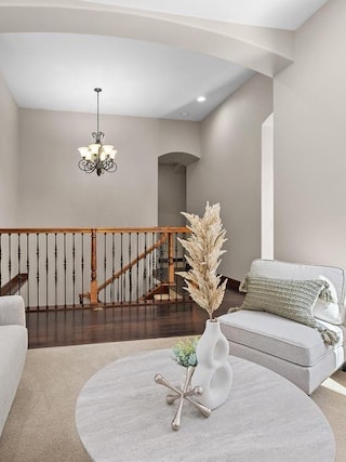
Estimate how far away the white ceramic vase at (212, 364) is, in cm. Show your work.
Edges: (219, 322), (207, 407)
True span ≈ 33.3 cm
Apparent span = √((219 − 207)² + (407 − 322)²) = 86 px
Focal length ≈ 330 px
Distance = focal length × true span ÷ apparent span = 330 × 33.3 ÷ 86 = 127.8 cm
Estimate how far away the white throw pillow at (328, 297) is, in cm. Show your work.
Edges: (326, 277), (326, 322)
True span ≈ 32.1 cm
Apparent span = 322 − 277 = 45 px
Distance = focal length × true span ÷ apparent span = 330 × 32.1 ÷ 45 = 235.4 cm
